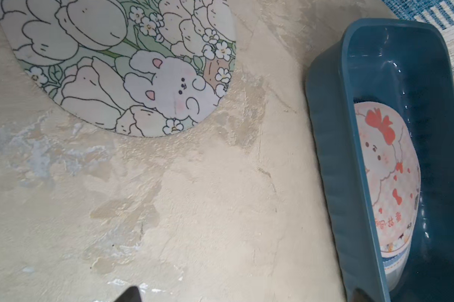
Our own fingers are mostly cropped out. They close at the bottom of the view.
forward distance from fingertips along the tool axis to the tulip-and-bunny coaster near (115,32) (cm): 14.9
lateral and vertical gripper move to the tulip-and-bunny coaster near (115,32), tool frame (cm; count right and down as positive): (-10.4, -8.4)
